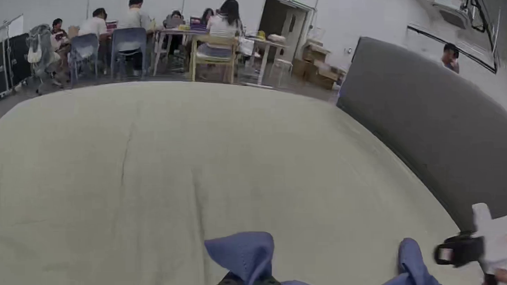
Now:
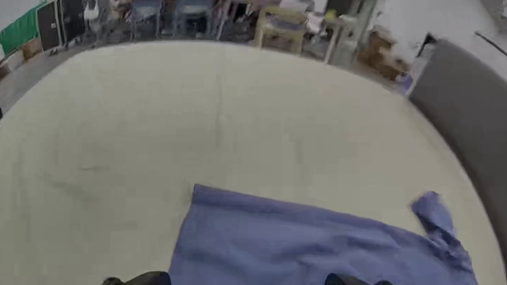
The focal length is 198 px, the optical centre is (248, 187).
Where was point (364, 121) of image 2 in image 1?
[275, 136]
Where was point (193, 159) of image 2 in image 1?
[102, 201]
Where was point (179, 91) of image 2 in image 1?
[98, 138]
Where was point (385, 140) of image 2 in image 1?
[296, 150]
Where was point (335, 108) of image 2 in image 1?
[244, 130]
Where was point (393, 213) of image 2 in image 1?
[299, 219]
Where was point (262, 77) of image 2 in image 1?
[175, 112]
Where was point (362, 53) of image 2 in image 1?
[296, 68]
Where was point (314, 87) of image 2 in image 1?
[226, 112]
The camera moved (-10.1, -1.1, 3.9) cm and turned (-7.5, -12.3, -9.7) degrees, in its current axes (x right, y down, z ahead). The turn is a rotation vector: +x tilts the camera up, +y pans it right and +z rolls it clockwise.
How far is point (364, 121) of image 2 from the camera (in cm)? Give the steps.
Match in image 1: (275, 136)
Lens distortion: too large to triangulate
Estimated depth ~ 48.9 cm
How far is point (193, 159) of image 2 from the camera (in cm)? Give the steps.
Match in image 1: (102, 201)
Lens distortion: too large to triangulate
Estimated depth ~ 29.4 cm
